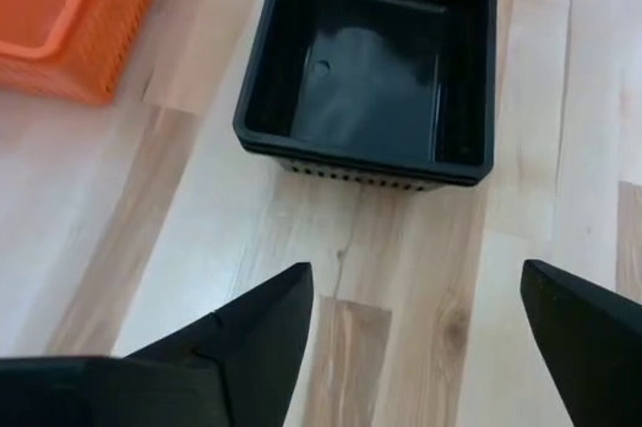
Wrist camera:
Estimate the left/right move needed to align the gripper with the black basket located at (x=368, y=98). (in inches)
0.7 left
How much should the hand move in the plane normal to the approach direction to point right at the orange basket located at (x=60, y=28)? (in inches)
5.8 left; 2.8 up
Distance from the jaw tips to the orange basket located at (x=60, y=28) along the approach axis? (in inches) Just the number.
3.5
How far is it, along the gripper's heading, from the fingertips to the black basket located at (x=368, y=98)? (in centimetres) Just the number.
15.6
